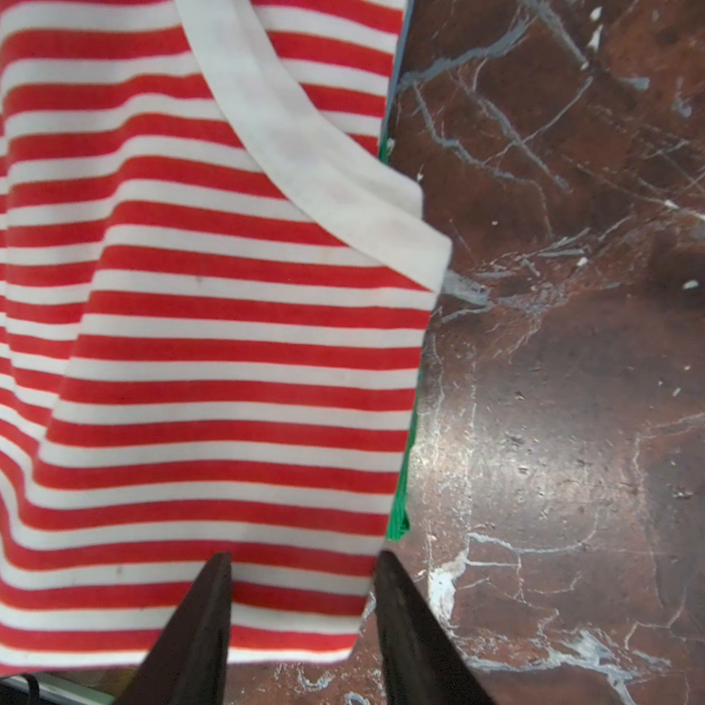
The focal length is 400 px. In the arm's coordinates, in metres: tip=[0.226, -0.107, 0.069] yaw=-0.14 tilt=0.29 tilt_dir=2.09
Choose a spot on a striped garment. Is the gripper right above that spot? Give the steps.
Striped garment: pixel (144, 265)
Where the gripper would land: (301, 574)
Error right in the picture ≈ -0.040 m
Error up in the picture ≈ 0.068 m
Picture right, in the arm's axes = (cos(yaw), sin(yaw)) = (cos(-0.14), sin(-0.14)) = (0.990, -0.140)
Picture up, in the arm's axes = (-sin(yaw), cos(yaw)) = (0.140, 0.990)
Move = error right × picture right + error up × picture up = -0.040 × (0.990, -0.140) + 0.068 × (0.140, 0.990) = (-0.030, 0.073) m
New position = tip + move = (0.226, -0.107) + (-0.030, 0.073) = (0.196, -0.034) m
Length of the move = √((-0.030)² + 0.073²) = 0.079 m
Lined up (within 0.02 m)? 0.079 ≥ 0.02, so no
